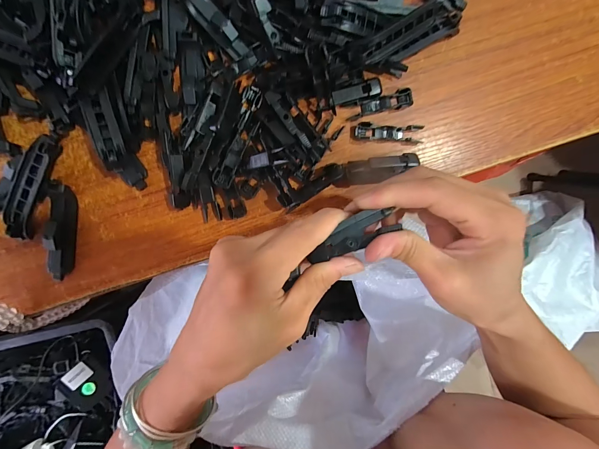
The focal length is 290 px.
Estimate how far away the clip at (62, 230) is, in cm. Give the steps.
Edge pixels: (62, 183), (56, 279)
Actual size ≈ 7.4 cm
Apparent size = √((62 − 56)² + (279 − 183)²) = 96 px
Distance from the camera = focal length × actual size / apparent size = 290 × 7.4 / 96 = 22.4 cm
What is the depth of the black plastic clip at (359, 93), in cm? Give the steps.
Edge pixels: (331, 100), (381, 85)
Actual size ≈ 4.2 cm
Apparent size = √((381 − 331)² + (100 − 85)²) = 52 px
Distance from the camera = focal length × actual size / apparent size = 290 × 4.2 / 52 = 23.4 cm
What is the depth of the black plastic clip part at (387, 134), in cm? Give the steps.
Edge pixels: (351, 136), (420, 140)
Actual size ≈ 5.8 cm
Apparent size = √((420 − 351)² + (140 − 136)²) = 69 px
Distance from the camera = focal length × actual size / apparent size = 290 × 5.8 / 69 = 24.4 cm
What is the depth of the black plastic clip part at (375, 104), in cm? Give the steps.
Edge pixels: (347, 118), (413, 101)
Actual size ≈ 5.6 cm
Apparent size = √((413 − 347)² + (118 − 101)²) = 68 px
Distance from the camera = focal length × actual size / apparent size = 290 × 5.6 / 68 = 23.9 cm
